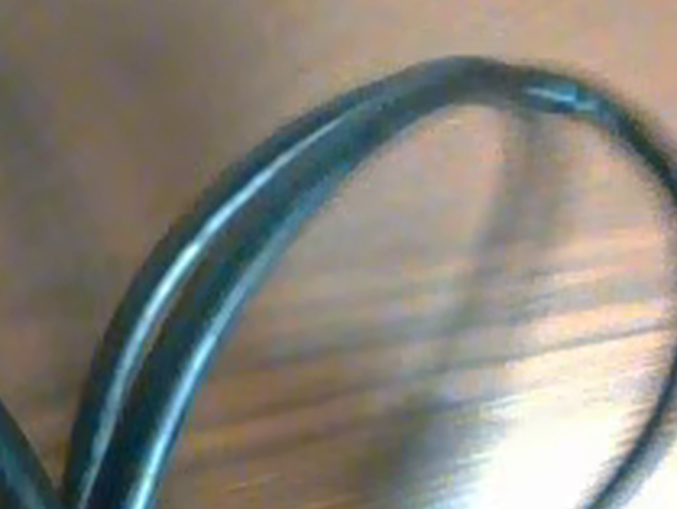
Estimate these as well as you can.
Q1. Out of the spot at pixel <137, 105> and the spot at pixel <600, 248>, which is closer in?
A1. The spot at pixel <137, 105>.

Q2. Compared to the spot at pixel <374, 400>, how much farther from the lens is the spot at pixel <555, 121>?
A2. About 4.8 centimetres.

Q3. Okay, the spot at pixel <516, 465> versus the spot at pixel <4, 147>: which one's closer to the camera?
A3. The spot at pixel <4, 147>.

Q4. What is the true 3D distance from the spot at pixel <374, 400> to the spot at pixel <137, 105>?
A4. About 9.2 centimetres.

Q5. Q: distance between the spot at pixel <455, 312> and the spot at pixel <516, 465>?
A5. About 4.4 centimetres.

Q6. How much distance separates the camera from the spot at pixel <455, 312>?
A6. About 28.3 centimetres.

